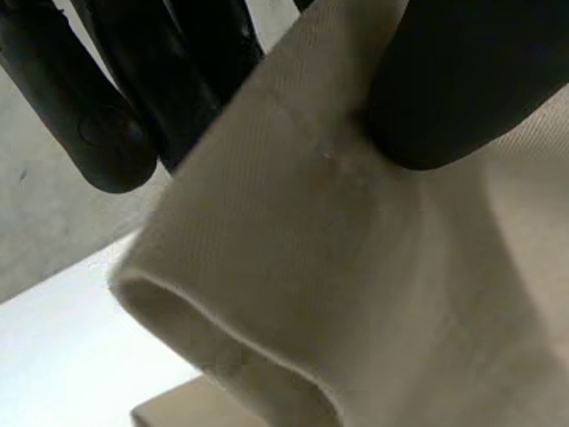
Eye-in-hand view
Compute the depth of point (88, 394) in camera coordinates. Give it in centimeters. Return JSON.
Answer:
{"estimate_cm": 38.5}
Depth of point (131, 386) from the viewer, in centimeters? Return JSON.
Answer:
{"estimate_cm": 37.4}
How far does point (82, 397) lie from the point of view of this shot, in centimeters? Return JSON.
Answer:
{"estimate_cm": 38.4}
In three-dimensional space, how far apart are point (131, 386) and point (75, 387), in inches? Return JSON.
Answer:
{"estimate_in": 1.9}
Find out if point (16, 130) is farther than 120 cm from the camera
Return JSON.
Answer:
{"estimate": false}
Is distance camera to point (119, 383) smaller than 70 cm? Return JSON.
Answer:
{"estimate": true}
